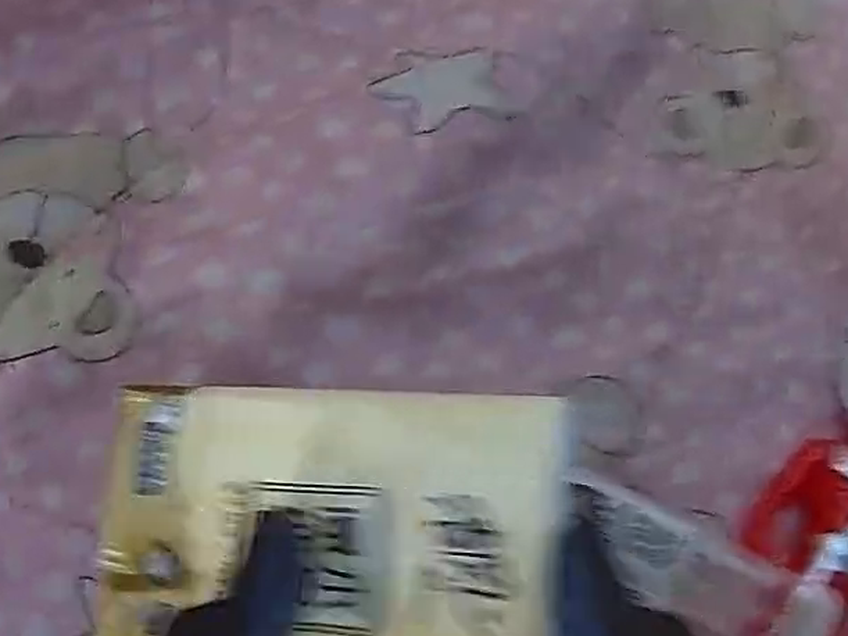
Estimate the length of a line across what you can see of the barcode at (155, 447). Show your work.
True size ≈ 1.6 cm
Edges: (146, 495), (165, 401)
Apparent size = √((165 - 146)² + (495 - 401)²) = 96 px
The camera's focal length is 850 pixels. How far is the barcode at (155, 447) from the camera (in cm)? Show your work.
Depth = focal length × true size / apparent size = 850 × 1.6 / 96 = 14.2 cm
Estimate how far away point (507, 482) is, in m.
0.118
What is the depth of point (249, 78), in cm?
17.1
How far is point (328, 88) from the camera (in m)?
0.175
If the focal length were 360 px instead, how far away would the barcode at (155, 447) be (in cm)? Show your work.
Depth = focal length × true size / apparent size = 360 × 1.6 / 96 = 6.0 cm
